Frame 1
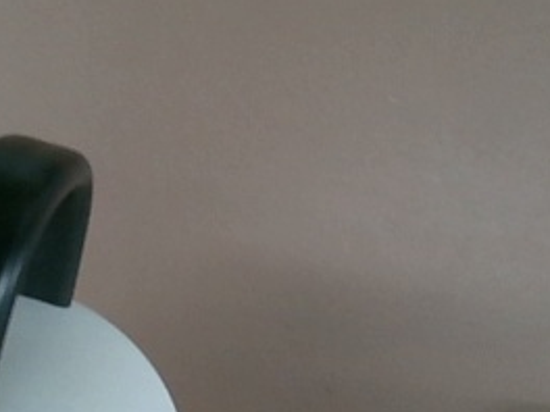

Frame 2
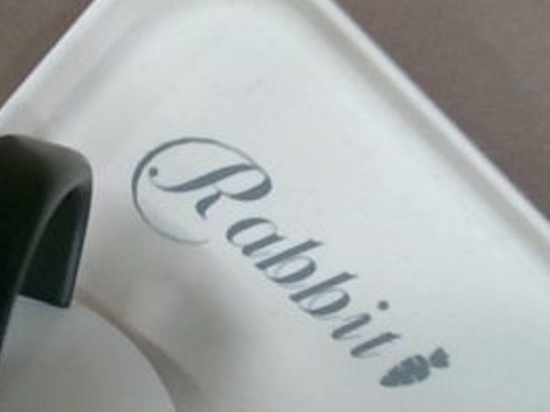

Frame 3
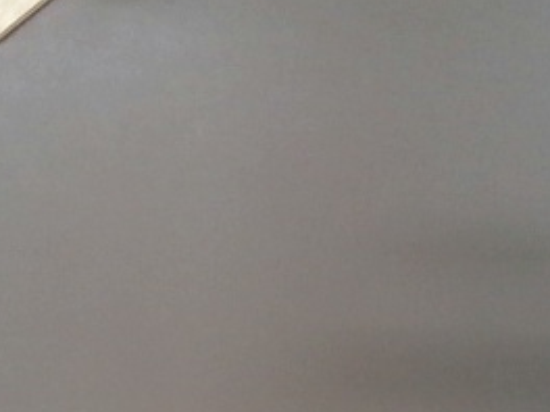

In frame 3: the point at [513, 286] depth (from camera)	634 millimetres
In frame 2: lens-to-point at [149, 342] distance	190 millimetres
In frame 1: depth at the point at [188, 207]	492 millimetres
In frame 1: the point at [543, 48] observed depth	553 millimetres
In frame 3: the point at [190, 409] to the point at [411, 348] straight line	184 millimetres
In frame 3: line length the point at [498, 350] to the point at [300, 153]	219 millimetres
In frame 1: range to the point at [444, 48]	535 millimetres
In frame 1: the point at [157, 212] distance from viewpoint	487 millimetres
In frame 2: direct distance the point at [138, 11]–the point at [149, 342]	76 millimetres
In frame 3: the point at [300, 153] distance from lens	626 millimetres
